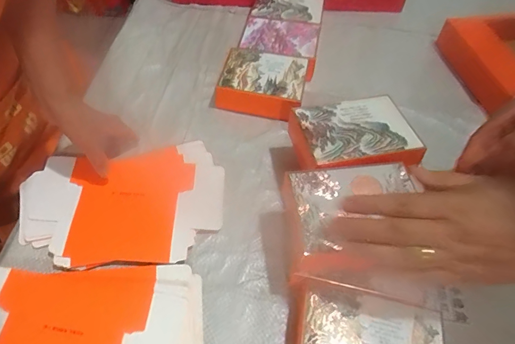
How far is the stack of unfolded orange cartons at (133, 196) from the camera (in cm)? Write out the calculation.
Edge pixels: (19, 219), (223, 197)
Real size ≈ 27.0 cm
Size in pixels = √((223 − 19)² + (219 − 197)²) = 205 px
Focal length ≈ 370 px
Depth = focal length × real size / size in pixels = 370 × 27.0 / 205 = 48.7 cm
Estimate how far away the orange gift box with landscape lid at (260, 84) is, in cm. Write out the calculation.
Edge pixels: (219, 77), (303, 91)
Real size ≈ 13.7 cm
Size in pixels = √((303 − 219)² + (91 − 77)²) = 85 px
Depth = focal length × real size / size in pixels = 370 × 13.7 / 85 = 59.6 cm
